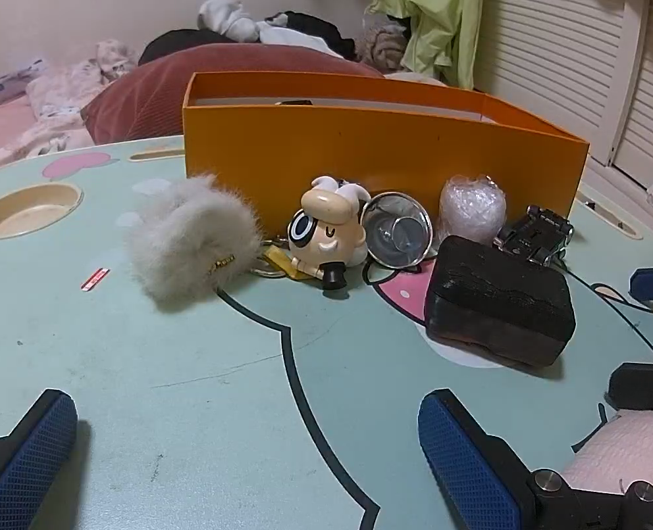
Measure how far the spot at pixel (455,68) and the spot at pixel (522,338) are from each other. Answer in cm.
106.9 cm

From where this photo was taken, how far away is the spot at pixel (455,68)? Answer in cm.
99.6 cm

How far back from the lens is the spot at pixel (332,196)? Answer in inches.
6.2 in

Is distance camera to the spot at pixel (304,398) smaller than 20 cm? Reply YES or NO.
YES

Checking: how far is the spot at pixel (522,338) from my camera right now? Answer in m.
0.139 m

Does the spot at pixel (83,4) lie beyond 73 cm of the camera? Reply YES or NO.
YES

